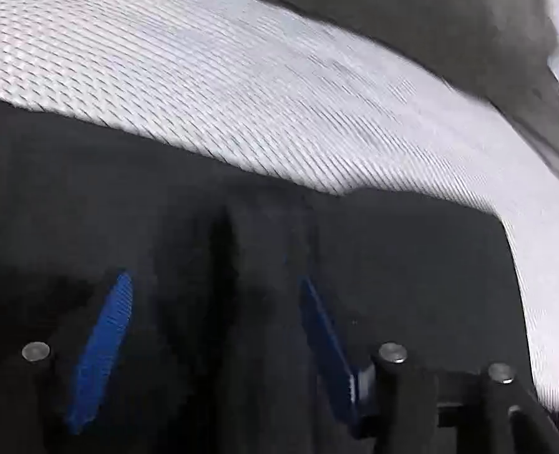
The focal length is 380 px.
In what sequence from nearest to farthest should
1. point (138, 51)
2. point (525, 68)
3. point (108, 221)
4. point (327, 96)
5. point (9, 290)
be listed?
point (9, 290)
point (108, 221)
point (138, 51)
point (327, 96)
point (525, 68)

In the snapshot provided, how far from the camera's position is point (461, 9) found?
376mm

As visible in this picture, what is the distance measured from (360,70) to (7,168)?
347mm

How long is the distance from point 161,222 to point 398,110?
0.310 m

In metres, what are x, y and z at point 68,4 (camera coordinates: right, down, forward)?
(-0.148, -0.160, 0.213)

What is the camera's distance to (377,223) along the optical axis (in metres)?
0.259

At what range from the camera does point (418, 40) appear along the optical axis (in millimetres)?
410

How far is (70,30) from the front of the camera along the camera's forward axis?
20.7cm

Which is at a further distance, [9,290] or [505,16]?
[505,16]

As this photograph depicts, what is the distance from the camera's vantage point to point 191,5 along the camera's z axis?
28.3cm

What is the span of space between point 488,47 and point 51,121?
0.507 meters

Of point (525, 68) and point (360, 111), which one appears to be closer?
point (360, 111)

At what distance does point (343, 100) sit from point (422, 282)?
180mm

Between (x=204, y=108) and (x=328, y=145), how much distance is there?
104 mm

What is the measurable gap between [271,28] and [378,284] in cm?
25.0

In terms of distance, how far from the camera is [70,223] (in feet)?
0.480

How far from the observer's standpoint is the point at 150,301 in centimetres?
15.4

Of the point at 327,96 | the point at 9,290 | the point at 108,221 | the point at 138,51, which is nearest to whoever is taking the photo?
the point at 9,290

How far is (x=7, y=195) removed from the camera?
134 millimetres

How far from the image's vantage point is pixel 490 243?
329mm

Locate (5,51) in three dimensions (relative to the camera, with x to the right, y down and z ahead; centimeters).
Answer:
(-16.5, -10.5, 17.3)

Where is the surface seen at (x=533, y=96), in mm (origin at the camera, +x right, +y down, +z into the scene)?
(449, -202, 531)

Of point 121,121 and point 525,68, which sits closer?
point 121,121
